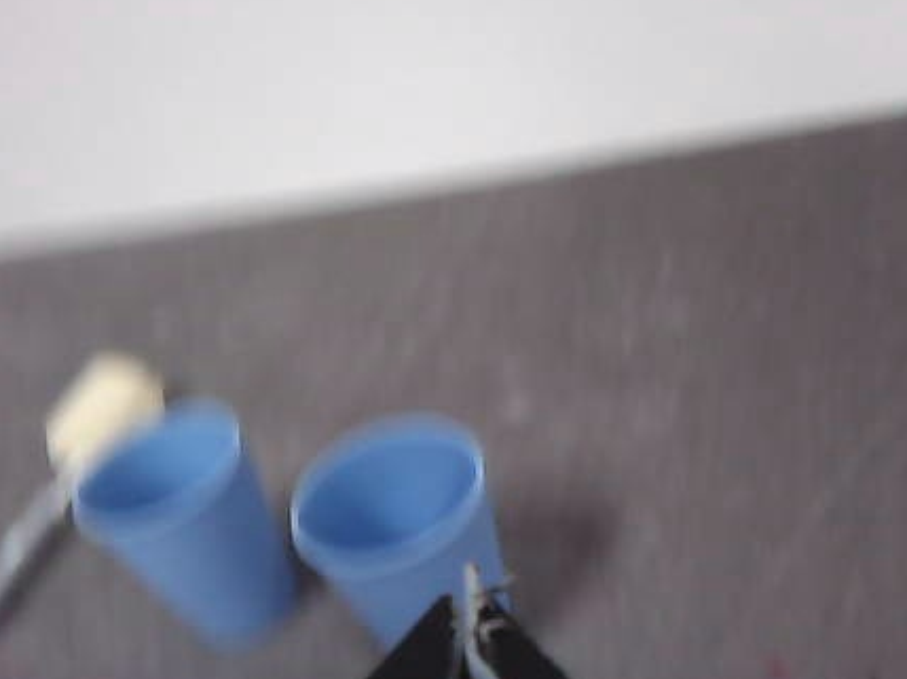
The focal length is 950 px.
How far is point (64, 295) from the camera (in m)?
0.874
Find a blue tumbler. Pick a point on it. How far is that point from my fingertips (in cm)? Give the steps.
Where the fingertips would meet: at (468, 620), depth ≈ 13.4 cm
Blue tumbler: at (168, 519), depth ≈ 41.5 cm
Ahead = object depth − fingertip depth = 41.5 − 13.4 = 28.1 cm
Right of the fingertips ≈ -13.1 cm
Down from the fingertips ≈ 1.0 cm
Distance = √(ahead² + right² + down²) = √(28.1² + (-13.1)² + 1.0²) = 31.0 cm
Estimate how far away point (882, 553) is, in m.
0.424
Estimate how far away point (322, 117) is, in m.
0.816
